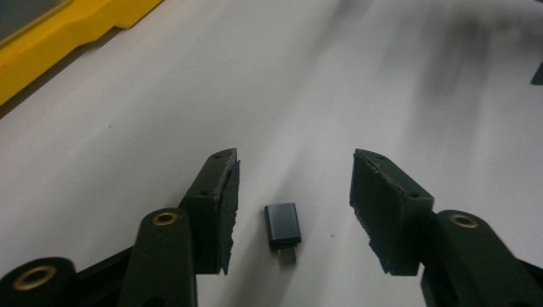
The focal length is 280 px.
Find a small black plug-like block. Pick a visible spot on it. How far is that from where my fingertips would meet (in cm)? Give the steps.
Where the fingertips would meet: pixel (295, 172), depth ≈ 11.4 cm
Small black plug-like block: pixel (279, 214), depth ≈ 12.9 cm
Forward = object depth - fingertip depth = 12.9 - 11.4 = 1.5 cm
Right of the fingertips ≈ -0.6 cm
Down from the fingertips ≈ 2.1 cm
Distance = sqrt(forward^2 + right^2 + down^2) = sqrt(1.5^2 + (-0.6)^2 + 2.1^2) = 2.6 cm
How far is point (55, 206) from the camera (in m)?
0.125
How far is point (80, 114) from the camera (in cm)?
14.9
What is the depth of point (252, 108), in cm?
16.5
